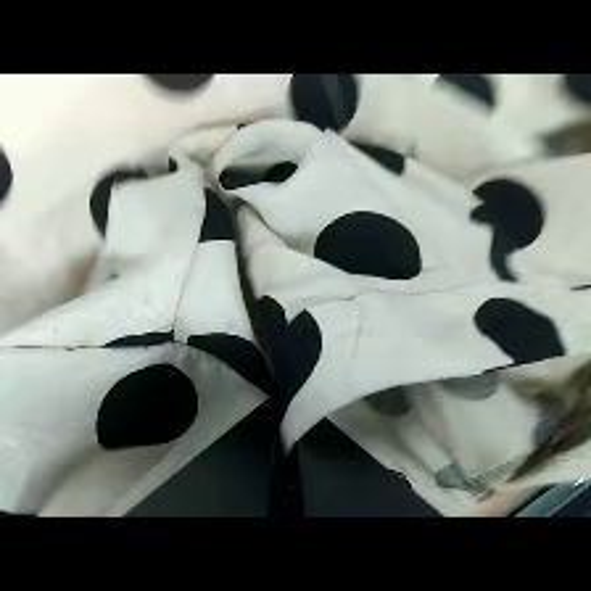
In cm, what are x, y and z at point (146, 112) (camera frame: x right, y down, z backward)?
(-4.4, -6.7, -21.6)

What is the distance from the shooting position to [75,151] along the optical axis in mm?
215

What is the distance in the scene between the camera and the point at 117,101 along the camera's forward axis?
0.703 feet

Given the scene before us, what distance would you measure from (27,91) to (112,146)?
1.24 inches

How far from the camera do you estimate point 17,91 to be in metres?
0.208

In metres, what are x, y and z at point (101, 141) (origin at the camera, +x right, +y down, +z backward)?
(-0.059, -0.057, -0.215)

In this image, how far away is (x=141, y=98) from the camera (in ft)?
0.707

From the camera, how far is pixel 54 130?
0.212 m

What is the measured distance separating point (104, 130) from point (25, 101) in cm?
2.7

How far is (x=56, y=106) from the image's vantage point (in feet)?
0.693

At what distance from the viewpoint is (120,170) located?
217mm

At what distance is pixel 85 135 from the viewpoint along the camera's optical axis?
21.4cm

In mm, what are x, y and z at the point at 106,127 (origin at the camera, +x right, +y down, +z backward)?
(-57, -61, -215)

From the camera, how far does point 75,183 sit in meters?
0.216
